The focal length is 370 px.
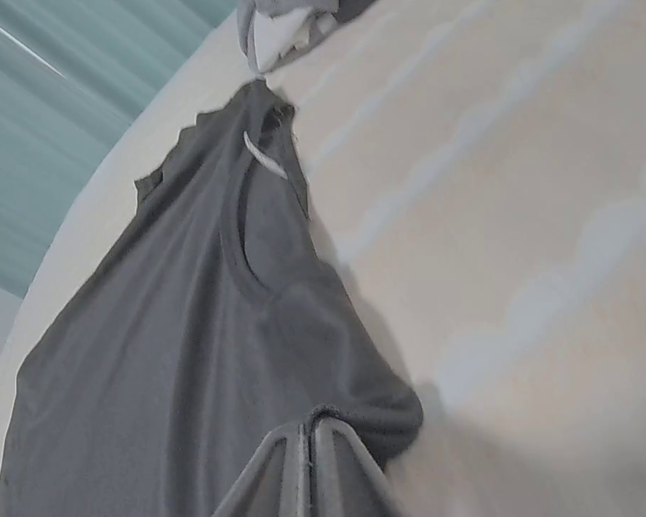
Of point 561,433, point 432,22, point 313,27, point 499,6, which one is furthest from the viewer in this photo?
point 313,27

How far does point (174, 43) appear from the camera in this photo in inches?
52.84

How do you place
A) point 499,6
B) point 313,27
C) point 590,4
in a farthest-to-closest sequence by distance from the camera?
1. point 313,27
2. point 499,6
3. point 590,4

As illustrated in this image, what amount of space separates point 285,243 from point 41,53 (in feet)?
5.962

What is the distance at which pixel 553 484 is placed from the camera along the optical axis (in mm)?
75

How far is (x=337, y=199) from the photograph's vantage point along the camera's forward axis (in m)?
0.186

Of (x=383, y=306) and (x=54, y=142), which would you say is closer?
(x=383, y=306)

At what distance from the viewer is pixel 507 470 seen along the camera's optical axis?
0.276 feet

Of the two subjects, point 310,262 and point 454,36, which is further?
point 454,36

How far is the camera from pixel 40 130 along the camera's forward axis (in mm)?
1443

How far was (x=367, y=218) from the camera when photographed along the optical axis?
16.6 cm

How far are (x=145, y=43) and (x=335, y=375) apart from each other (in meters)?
1.699

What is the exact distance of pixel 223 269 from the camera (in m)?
0.213

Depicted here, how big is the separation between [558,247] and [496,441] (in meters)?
0.059

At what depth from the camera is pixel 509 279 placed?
0.359ft

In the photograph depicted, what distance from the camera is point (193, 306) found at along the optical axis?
20.5cm

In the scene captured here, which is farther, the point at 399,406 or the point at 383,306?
the point at 383,306

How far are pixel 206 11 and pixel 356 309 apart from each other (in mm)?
1608

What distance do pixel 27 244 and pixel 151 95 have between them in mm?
1307

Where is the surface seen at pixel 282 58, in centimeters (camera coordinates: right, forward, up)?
(-3.9, 33.6, 20.0)

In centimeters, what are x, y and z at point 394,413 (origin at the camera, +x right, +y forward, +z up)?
(2.1, 10.2, -4.4)

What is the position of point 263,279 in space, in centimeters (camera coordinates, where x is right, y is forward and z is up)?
(-2.8, 17.3, -1.0)

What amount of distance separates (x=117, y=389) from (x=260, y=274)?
160mm
